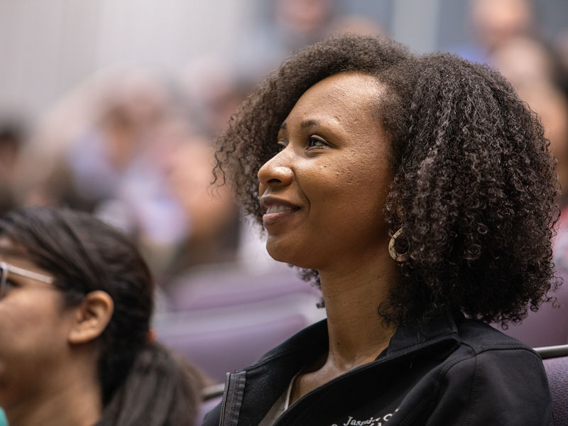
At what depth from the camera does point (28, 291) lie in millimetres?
3896

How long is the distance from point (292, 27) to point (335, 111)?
6219 mm

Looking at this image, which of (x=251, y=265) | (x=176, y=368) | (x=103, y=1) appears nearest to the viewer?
(x=176, y=368)

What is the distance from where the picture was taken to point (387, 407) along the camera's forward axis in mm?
2475

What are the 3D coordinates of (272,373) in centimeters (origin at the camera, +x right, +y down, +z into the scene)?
(-2, 30, 298)

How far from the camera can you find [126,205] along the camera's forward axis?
26.9 ft

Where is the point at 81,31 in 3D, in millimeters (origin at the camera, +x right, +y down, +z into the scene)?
(-1535, -1374, 12008)

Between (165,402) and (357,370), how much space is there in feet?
5.00

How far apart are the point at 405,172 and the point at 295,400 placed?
54cm

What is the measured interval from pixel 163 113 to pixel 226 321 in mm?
4177

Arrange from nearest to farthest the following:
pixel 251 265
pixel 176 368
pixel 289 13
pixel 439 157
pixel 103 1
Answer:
pixel 439 157 < pixel 176 368 < pixel 251 265 < pixel 289 13 < pixel 103 1

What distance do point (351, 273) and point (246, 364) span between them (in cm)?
212

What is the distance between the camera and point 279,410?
9.56 feet

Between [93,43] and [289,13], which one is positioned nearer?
[289,13]

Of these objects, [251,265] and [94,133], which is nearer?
[251,265]

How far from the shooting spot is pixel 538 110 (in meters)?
5.05

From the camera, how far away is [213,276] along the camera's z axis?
7.05m

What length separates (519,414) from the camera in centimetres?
222

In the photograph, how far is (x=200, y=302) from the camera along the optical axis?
6246 mm

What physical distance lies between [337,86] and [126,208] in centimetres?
533

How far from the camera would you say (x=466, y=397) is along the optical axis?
2.26 meters

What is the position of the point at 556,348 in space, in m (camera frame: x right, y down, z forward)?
(0.52, 0.26, 3.04)

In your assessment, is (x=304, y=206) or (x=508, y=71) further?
(x=508, y=71)
